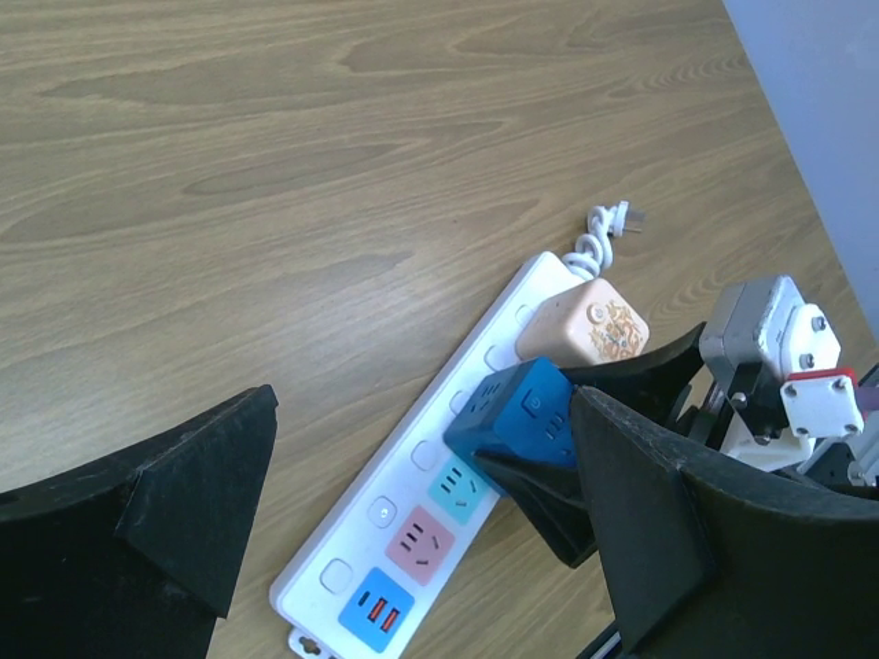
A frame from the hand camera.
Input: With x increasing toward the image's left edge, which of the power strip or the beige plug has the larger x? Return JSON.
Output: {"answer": "the power strip"}
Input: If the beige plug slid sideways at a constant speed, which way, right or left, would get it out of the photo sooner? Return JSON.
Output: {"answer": "right"}
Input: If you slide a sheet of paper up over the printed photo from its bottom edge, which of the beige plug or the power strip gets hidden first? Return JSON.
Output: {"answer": "the power strip"}
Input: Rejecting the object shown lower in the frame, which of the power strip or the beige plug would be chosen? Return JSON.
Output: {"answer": "the beige plug"}
